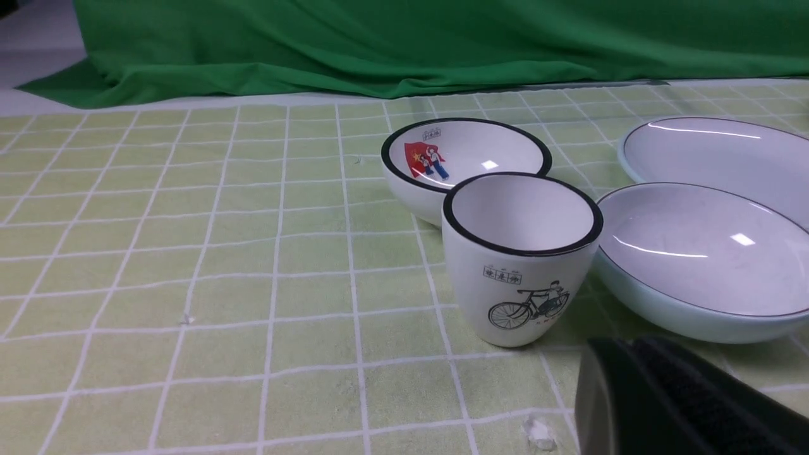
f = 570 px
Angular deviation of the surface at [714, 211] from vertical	19 degrees
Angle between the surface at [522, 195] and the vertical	17 degrees
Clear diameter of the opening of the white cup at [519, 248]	2.8 inches
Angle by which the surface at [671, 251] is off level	27 degrees
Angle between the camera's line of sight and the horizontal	35 degrees
